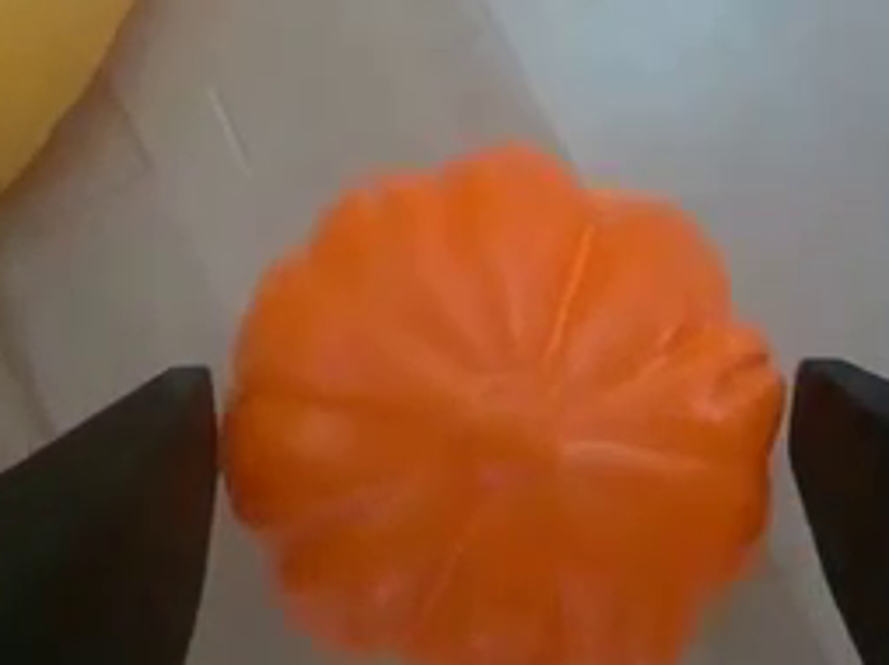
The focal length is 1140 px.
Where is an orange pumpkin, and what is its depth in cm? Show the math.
Position in the image: (509, 400)
Edges: (258, 300), (747, 552)
Size in pixels = √((747 - 258)² + (552 - 300)²) = 550 px
True size ≈ 4.7 cm
Depth = focal length × true size / size in pixels = 1140 × 4.7 / 550 = 9.7 cm
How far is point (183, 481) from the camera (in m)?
0.09
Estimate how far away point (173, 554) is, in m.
0.09
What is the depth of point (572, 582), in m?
0.09
